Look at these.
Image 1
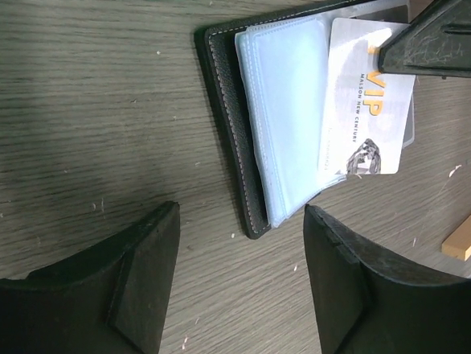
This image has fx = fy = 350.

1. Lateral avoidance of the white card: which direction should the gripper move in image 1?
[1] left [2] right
1
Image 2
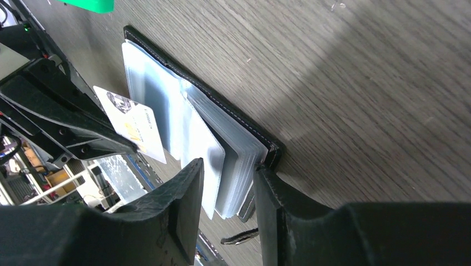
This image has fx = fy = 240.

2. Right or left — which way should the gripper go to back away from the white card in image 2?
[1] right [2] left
1
